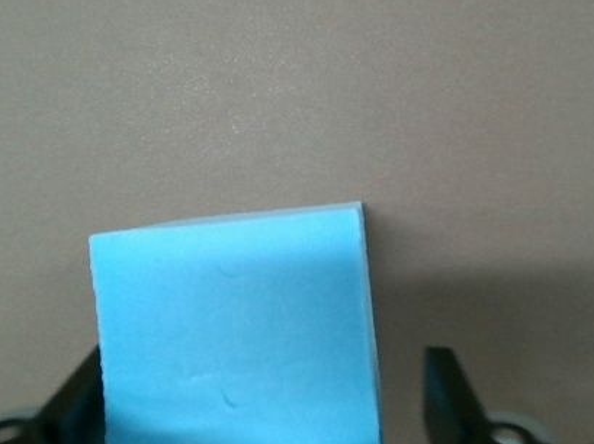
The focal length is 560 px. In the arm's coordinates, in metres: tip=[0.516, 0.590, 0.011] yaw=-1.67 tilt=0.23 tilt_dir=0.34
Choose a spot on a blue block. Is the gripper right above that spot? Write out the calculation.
Blue block: pixel (241, 359)
Where the gripper would land: (280, 363)
Gap right in the image: about -0.001 m
Gap up in the image: about 0.013 m
Image right, in the arm's axes = (cos(yaw), sin(yaw)) = (cos(-1.67), sin(-1.67)) = (-0.099, -0.995)
Image up, in the arm's axes = (-sin(yaw), cos(yaw)) = (0.995, -0.099)
Move = gap right * image right + gap up * image up = -0.001 * (-0.099, -0.995) + 0.013 * (0.995, -0.099) = (0.013, 0.000) m
Goal = tip + move = (0.516, 0.590) + (0.013, 0.000) = (0.529, 0.590) m
Distance to move = sqrt(0.013^2 + 0.000^2) = 0.013 m
Lined up (within 0.02 m)? 0.013 < 0.02, so yes
